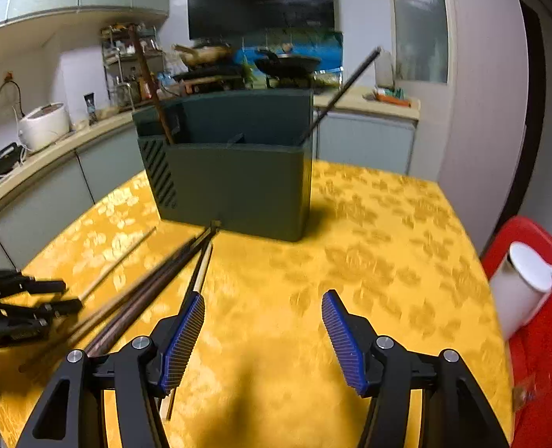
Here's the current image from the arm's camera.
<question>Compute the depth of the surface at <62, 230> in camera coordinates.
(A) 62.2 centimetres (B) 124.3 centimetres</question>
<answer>A</answer>
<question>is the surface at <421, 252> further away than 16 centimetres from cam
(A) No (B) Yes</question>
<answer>B</answer>
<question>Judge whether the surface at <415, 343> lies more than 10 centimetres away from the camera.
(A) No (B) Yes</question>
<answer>B</answer>
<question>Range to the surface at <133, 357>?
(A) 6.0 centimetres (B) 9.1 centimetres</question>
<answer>A</answer>
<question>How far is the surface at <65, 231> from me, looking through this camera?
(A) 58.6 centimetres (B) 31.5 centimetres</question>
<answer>B</answer>
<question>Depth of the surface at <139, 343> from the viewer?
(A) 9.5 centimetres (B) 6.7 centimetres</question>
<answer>B</answer>
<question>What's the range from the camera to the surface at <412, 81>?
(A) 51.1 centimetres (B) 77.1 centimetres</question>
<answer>B</answer>
